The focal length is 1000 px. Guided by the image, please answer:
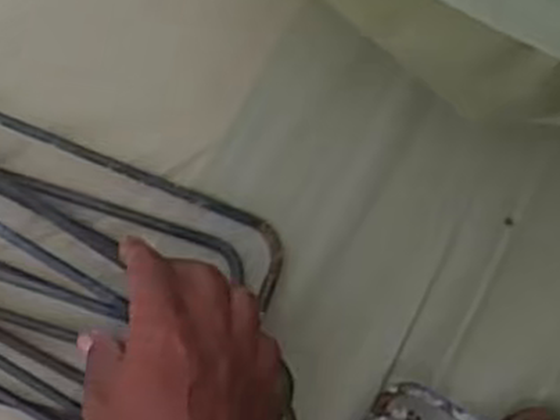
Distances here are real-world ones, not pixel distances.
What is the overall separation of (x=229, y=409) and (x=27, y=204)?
19.6cm

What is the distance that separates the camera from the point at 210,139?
1.895 feet

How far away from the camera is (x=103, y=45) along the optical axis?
562 mm

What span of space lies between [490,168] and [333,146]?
0.093 metres

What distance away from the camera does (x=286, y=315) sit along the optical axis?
0.588 m

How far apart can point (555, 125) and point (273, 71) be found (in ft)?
0.535

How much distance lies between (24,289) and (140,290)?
105 millimetres

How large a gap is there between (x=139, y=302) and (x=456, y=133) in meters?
0.238

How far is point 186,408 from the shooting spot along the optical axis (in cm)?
42.8

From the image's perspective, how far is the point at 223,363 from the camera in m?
0.453

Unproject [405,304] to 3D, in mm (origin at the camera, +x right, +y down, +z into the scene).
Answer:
(71, 55, 606)

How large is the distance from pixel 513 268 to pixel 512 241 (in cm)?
1.5

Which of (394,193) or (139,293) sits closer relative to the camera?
(139,293)

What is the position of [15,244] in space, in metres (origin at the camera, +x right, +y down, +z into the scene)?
(-0.141, 0.019, 0.524)

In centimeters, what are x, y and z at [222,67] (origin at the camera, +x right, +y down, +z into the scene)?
(-3.3, -8.1, 57.2)

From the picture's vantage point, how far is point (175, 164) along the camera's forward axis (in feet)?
1.887

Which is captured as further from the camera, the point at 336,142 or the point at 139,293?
the point at 336,142

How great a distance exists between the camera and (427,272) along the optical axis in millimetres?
609

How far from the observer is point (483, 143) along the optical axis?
608 millimetres

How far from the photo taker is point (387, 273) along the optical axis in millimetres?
604
